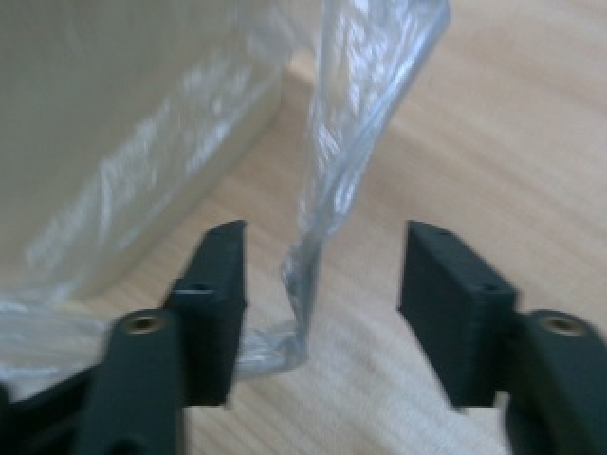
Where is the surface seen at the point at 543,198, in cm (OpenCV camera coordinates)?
(10.0, -1.2, 17.4)

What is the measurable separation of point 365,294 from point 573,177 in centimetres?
10.7

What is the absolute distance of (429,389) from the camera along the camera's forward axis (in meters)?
0.14

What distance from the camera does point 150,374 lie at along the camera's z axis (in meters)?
0.06

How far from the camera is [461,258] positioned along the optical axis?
0.08 meters

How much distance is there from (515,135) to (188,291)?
0.571 ft

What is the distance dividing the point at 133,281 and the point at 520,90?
0.648ft

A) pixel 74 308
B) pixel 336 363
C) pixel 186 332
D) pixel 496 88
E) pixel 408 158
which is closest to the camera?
pixel 186 332

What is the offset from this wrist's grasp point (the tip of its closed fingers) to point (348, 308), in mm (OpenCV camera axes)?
(11, 23, 39)

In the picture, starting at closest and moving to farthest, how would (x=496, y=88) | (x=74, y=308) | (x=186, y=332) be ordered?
1. (x=186, y=332)
2. (x=74, y=308)
3. (x=496, y=88)

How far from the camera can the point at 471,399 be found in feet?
0.25

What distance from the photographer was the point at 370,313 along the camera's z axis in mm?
150

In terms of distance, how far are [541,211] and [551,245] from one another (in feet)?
0.05

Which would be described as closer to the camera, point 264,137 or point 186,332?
point 186,332

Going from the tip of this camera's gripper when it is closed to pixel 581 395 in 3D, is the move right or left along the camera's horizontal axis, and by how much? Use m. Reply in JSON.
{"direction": "right", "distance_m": 0.030}

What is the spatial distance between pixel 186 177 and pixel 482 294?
14.3 cm

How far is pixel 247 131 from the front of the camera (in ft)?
0.63

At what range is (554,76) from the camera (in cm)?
20.8

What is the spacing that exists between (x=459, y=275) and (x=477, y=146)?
13.0 cm

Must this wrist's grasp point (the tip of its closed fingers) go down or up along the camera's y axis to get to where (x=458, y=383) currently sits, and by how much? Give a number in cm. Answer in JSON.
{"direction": "down", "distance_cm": 2.2}

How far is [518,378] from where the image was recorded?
0.07m

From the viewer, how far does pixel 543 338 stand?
0.06 meters

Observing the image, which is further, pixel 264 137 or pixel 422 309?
pixel 264 137

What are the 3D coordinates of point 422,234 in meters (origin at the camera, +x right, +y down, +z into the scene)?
(0.026, 0.001, 0.092)

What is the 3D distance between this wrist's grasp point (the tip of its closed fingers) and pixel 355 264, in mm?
50

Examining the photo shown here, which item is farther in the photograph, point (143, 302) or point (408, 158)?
point (408, 158)

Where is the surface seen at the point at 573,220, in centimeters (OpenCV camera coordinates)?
(10.9, -0.3, 16.9)
